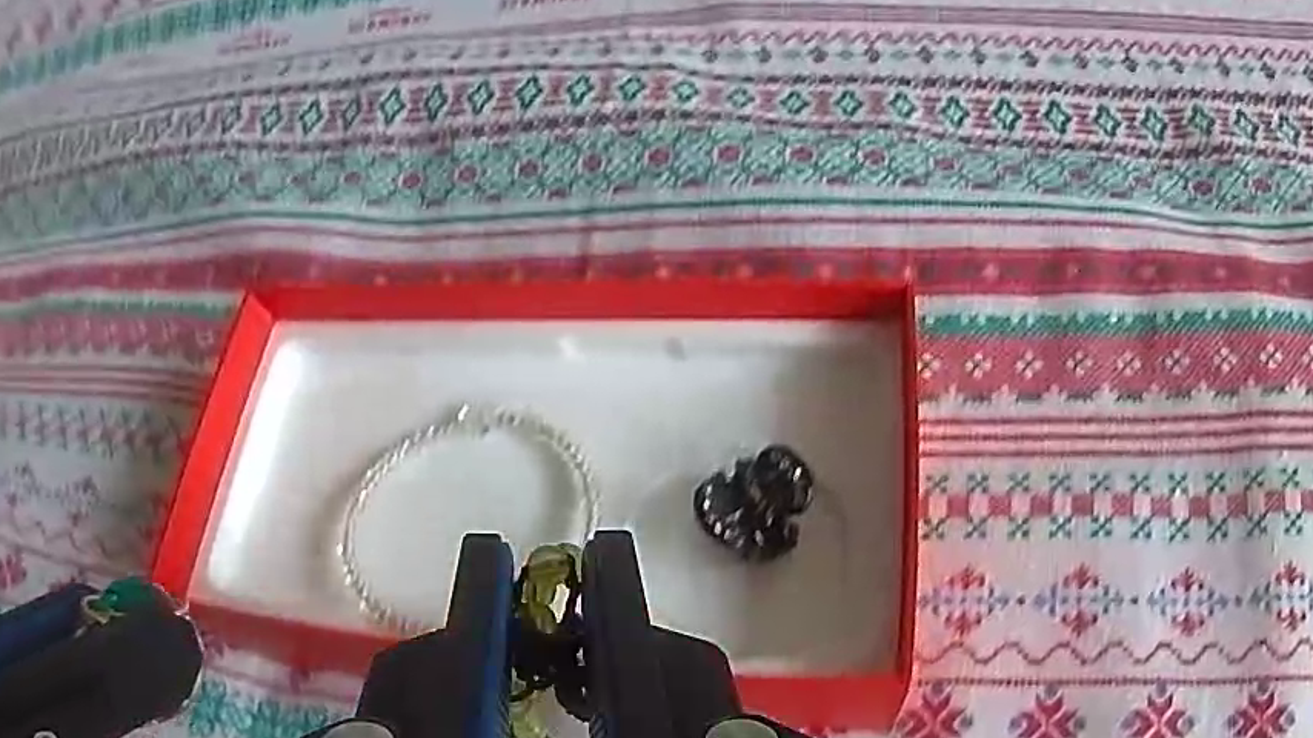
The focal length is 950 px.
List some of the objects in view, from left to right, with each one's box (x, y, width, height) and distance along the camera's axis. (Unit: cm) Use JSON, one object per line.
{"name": "red and white box", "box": [154, 275, 764, 455], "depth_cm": 22.9}
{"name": "black hair clip", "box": [693, 444, 122, 119], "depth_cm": 19.3}

